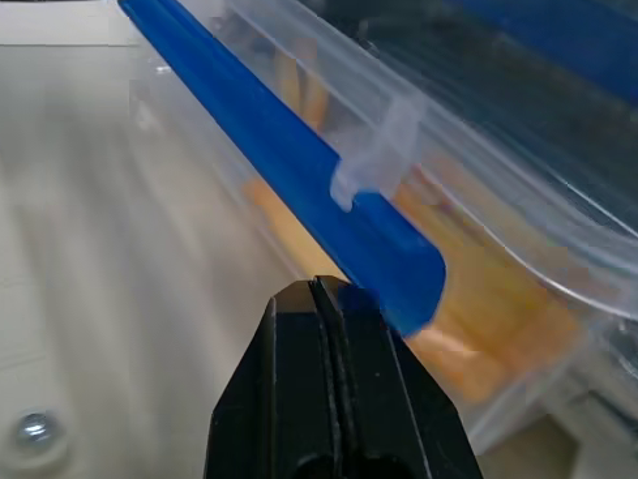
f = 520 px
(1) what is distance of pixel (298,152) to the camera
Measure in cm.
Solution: That's 10.9 cm.
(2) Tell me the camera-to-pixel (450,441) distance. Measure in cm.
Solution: 6.1 cm from the camera.
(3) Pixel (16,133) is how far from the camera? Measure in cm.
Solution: The camera is 23.3 cm from pixel (16,133).
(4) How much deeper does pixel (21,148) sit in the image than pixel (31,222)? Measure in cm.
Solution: Looks like 3.5 cm.
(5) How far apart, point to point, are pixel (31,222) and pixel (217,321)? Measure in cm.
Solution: Straight line: 8.3 cm.
